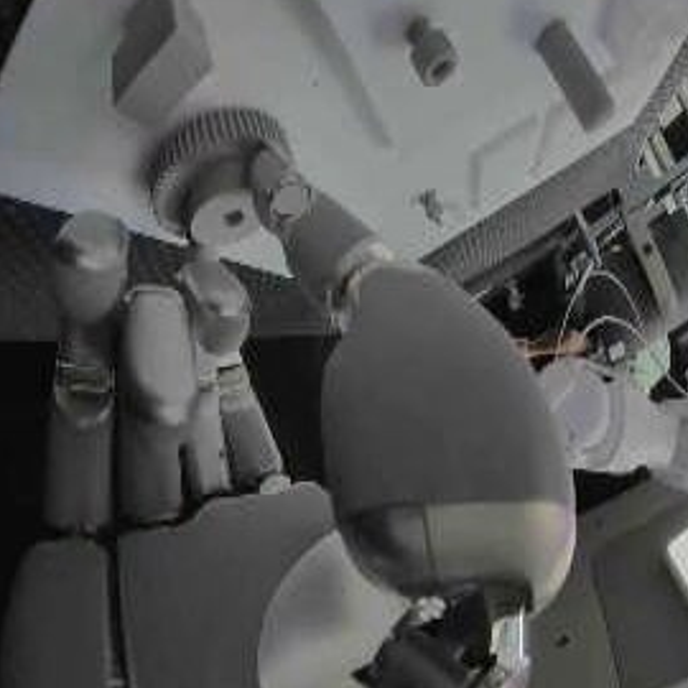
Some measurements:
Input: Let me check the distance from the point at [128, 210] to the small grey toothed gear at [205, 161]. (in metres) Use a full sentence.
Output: distance from the point at [128, 210] to the small grey toothed gear at [205, 161] is roughly 0.047m
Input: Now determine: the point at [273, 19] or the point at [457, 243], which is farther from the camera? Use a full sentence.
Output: Of the point at [273, 19] and the point at [457, 243], the one with the larger depth is the point at [457, 243].
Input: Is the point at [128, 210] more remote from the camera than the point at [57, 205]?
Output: yep
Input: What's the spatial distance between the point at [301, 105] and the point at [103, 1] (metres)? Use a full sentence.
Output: The point at [301, 105] and the point at [103, 1] sit about 0.077m from each other.
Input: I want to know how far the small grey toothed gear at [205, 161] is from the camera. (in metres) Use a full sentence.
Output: The camera sees the small grey toothed gear at [205, 161] at a depth of 0.103m.
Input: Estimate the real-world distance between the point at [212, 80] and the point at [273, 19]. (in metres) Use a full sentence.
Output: From the point at [212, 80] to the point at [273, 19] it is 0.025m.
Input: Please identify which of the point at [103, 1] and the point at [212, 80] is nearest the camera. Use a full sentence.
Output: Of the point at [103, 1] and the point at [212, 80], the lower depth value goes to the point at [103, 1].
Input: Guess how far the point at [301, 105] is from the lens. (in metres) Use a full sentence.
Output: The point at [301, 105] sits 0.116m from the camera.
